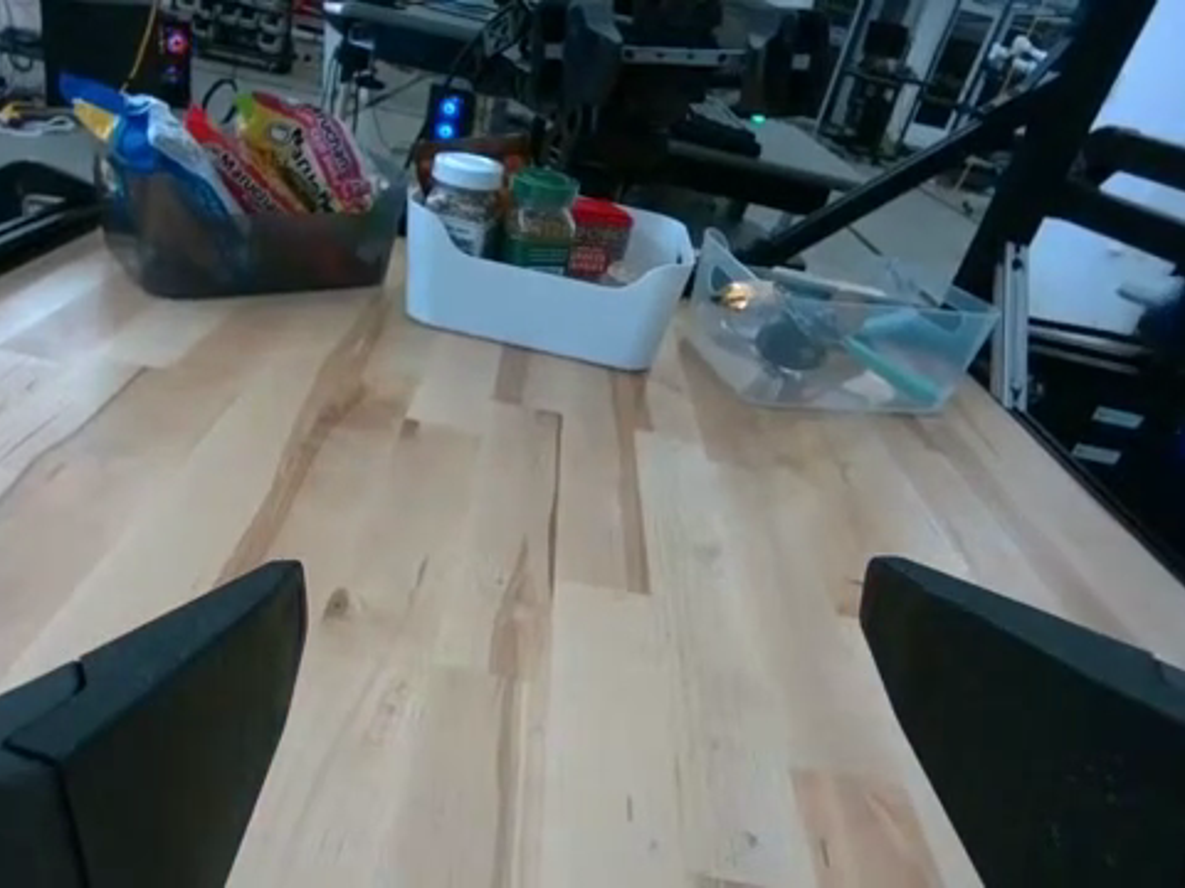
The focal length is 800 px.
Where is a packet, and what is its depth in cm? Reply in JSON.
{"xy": [292, 134], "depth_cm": 53.5}
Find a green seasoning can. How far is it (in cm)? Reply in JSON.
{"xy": [539, 225], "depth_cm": 52.2}
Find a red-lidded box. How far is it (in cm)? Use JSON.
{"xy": [603, 223], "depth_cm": 57.6}
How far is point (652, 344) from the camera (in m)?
0.549
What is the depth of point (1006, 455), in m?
0.559
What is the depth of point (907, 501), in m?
0.472
